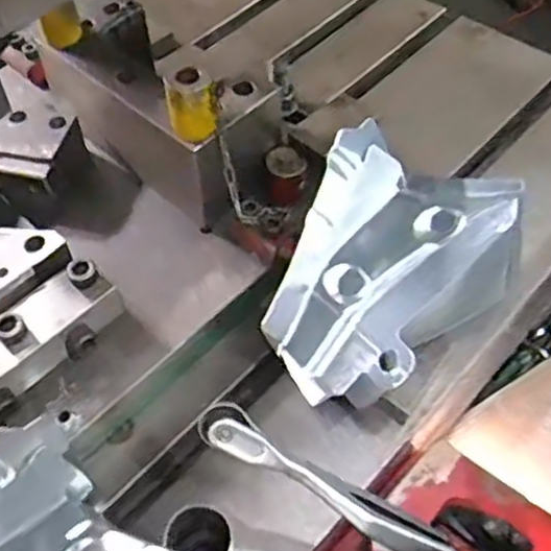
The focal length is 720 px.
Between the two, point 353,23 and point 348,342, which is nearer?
point 348,342

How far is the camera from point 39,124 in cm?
69.9

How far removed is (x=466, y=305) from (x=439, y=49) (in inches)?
18.07

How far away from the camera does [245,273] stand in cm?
65.9

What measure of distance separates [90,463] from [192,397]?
9.9 cm

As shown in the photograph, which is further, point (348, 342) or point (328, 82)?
point (328, 82)

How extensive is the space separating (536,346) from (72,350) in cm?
60.7

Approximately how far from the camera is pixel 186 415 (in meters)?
0.61

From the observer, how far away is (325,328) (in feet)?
1.91

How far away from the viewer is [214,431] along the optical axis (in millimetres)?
432

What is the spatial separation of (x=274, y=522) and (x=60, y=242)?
11.46 inches

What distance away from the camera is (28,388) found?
568mm

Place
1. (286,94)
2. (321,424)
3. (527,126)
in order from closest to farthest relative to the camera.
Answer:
1. (321,424)
2. (286,94)
3. (527,126)

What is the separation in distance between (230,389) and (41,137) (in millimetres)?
304

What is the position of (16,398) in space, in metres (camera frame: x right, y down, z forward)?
(-0.203, 0.096, 0.561)

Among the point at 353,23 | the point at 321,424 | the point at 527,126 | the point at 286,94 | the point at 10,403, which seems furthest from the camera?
the point at 353,23

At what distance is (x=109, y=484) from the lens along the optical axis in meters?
0.60

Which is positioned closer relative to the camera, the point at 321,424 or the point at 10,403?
the point at 10,403

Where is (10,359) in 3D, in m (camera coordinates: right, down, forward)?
(-0.208, 0.066, 0.563)

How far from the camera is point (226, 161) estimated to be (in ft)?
2.04

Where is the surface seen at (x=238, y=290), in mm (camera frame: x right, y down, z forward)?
(-34, 13, 652)

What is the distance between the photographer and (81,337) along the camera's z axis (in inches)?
23.09

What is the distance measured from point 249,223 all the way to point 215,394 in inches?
6.17
